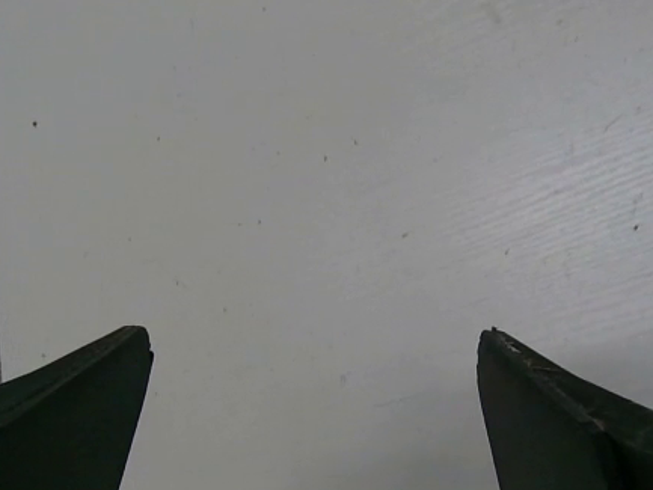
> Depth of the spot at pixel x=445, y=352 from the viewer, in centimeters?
~26.0 centimeters.
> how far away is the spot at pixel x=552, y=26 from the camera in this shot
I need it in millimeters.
~266 millimeters.
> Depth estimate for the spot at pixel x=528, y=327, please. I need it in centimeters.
~24.6 centimeters.
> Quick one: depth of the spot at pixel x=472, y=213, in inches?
~10.5 inches.
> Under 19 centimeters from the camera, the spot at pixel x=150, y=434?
No.
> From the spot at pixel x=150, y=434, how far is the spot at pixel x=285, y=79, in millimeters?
~214 millimeters.
